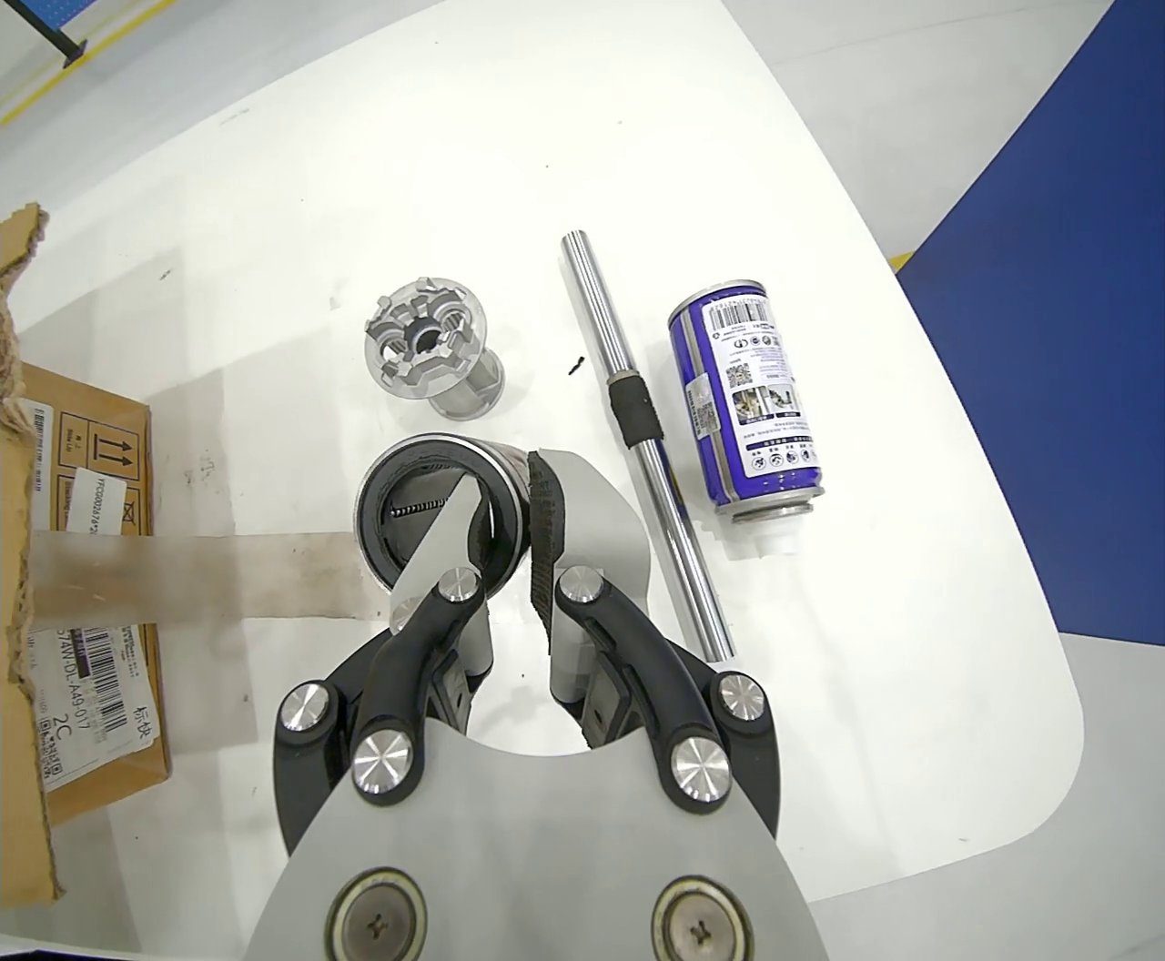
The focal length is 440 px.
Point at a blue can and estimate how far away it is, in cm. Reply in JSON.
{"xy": [758, 451], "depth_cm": 16.2}
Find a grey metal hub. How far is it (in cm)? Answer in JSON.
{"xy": [426, 331], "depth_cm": 19.7}
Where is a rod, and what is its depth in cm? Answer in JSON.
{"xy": [629, 395], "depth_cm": 20.5}
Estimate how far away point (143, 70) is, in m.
1.50
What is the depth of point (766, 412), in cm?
16.3
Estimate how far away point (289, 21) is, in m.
1.37
